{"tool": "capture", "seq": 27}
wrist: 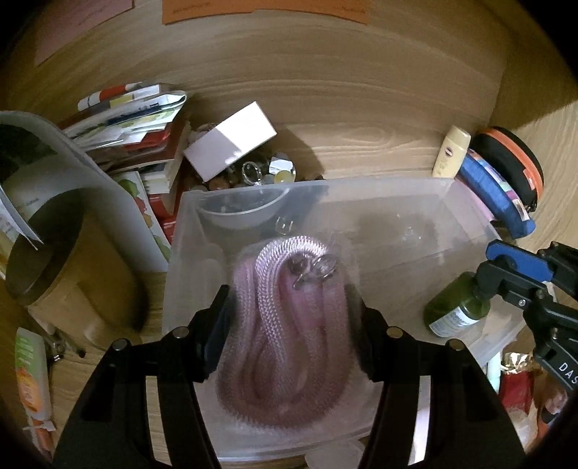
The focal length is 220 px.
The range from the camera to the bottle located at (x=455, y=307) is 0.120 m.
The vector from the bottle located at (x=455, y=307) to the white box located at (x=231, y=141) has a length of 0.210 m.
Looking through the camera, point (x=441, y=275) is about 0.191 m away.
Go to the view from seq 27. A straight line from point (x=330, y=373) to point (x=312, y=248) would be 0.061 m long.
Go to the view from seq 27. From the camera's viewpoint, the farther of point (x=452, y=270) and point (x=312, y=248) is point (x=452, y=270).
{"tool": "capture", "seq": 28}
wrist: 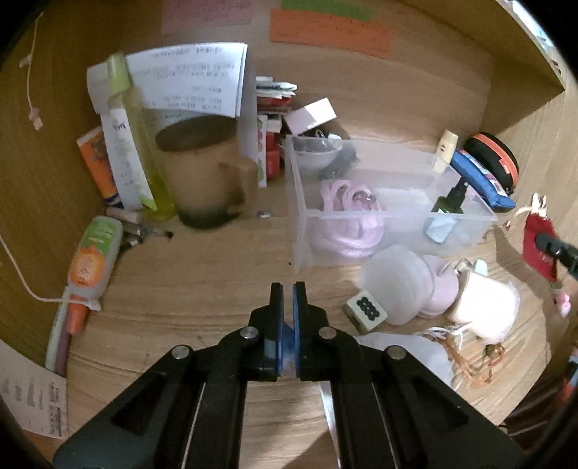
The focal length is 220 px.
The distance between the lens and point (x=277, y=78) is 0.295 m.
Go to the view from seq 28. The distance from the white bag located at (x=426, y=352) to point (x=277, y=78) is 0.394 m.
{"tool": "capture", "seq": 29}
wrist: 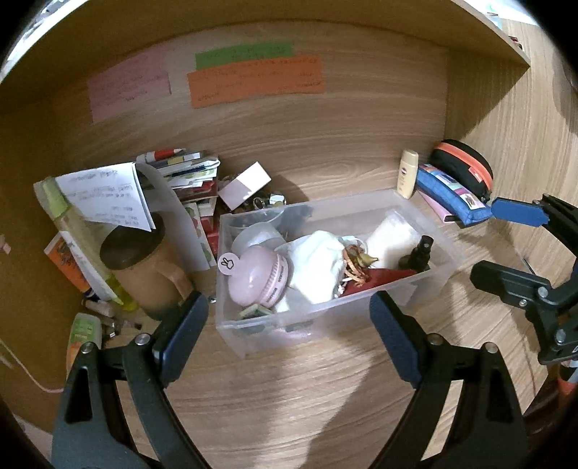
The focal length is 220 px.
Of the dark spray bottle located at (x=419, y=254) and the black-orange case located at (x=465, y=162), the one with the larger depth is the black-orange case.
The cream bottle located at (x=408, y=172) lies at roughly 0.383 m from the camera.
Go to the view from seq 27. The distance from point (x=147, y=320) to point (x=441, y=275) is 0.290 m.
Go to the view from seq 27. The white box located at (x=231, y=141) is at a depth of 0.159 m.
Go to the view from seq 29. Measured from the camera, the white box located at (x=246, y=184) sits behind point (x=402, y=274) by 0.102 m.
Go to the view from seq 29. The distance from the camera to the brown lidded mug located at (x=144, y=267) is 0.186 m.
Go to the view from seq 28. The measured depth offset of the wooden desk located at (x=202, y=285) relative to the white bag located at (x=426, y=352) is 0.086 m.
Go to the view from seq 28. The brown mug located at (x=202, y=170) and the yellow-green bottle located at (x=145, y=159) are 0.081 m apart.
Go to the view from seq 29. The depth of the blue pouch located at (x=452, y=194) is 0.316 m.
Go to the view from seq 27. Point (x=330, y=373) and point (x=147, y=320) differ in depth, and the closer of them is point (x=330, y=373).
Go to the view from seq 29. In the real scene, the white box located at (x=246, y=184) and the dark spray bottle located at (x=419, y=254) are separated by 0.232 m, point to point.
